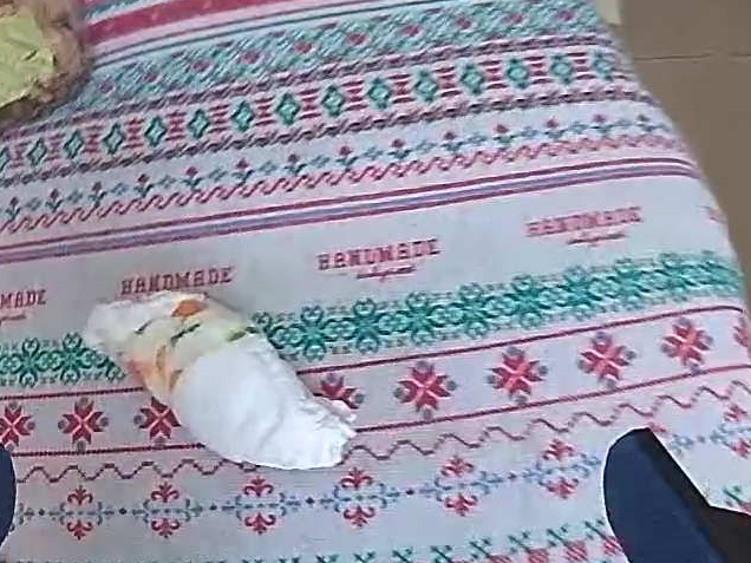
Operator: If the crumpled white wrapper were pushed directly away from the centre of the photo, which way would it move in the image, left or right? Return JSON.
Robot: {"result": "left"}
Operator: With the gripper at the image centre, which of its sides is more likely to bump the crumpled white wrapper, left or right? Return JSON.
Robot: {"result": "left"}
